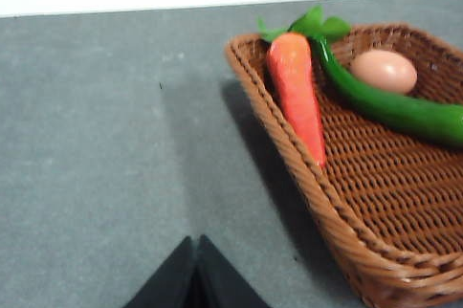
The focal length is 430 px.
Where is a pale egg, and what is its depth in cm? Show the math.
Location: (384, 70)
Endpoints: (354, 59), (416, 80)
Apparent size = sqrt((416 - 354)**2 + (80 - 59)**2) = 65 px
Actual size ~ 5.8 cm
Depth = focal length * actual size / apparent size = 430 * 5.8 / 65 = 38.4 cm
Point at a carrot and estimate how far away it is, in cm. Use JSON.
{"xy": [297, 90], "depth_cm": 35.9}
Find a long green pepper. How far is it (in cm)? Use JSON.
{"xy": [400, 110], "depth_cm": 35.5}
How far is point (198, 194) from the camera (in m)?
0.327
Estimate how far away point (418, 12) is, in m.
0.673
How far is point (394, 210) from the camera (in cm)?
28.9
